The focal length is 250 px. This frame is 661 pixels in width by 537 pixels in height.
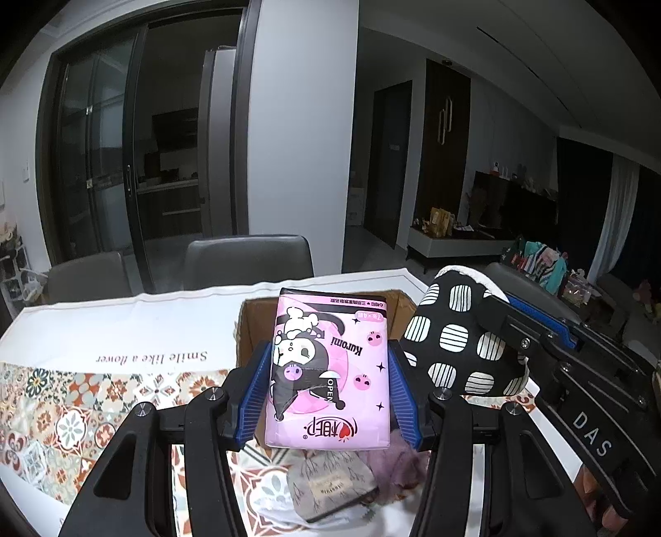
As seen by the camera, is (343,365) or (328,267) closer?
(343,365)

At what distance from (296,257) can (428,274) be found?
6.690 ft

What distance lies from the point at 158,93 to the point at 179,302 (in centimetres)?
342.3

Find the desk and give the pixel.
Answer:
[103,322]

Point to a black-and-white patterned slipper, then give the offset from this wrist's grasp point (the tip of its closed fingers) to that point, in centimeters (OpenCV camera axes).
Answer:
[459,339], offset (7.7, -0.1, 0.1)

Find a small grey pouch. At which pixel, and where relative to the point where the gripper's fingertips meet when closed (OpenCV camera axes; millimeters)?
(331, 488), offset (4, 198, 85)

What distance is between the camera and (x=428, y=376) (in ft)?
0.288

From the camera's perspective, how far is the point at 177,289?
1.902 metres

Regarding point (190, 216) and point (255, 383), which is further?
point (190, 216)

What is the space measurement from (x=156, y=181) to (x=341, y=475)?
3.762 meters

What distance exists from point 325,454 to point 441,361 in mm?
216

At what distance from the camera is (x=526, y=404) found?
1.047ft

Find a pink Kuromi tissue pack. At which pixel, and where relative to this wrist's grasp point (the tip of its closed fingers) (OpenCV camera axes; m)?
[329, 372], offset (0.001, 0.002, -0.034)

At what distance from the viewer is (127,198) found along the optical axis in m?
1.114

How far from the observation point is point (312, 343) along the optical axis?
0.102 m

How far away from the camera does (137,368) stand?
0.358m

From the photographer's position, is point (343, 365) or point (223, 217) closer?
point (343, 365)

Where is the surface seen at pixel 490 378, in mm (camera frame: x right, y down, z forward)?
(93, 55, 116)

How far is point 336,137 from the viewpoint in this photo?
1272mm

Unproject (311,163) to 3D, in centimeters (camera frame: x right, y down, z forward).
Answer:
(-8.7, -65.3, 130.9)

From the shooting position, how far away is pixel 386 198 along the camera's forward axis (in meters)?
3.102
